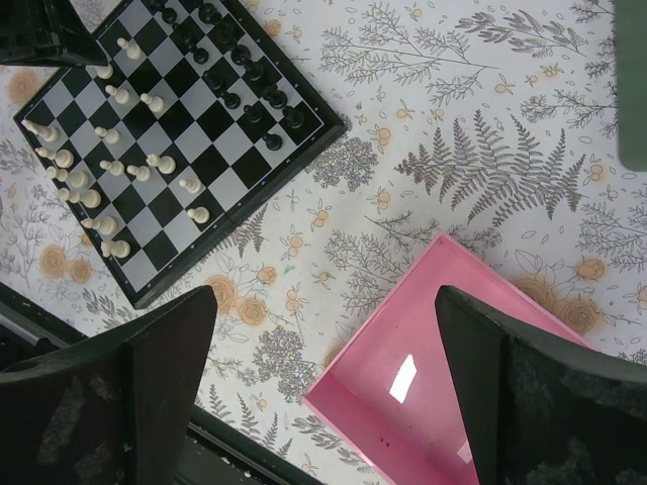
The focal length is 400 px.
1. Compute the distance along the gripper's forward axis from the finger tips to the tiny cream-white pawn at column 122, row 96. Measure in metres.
About 0.308m along the axis.
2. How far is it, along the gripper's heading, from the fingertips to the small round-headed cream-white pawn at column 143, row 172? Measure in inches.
Looks like 9.4in.
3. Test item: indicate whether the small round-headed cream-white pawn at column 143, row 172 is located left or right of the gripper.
From what I can see, left.
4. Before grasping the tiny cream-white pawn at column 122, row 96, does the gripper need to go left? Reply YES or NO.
YES
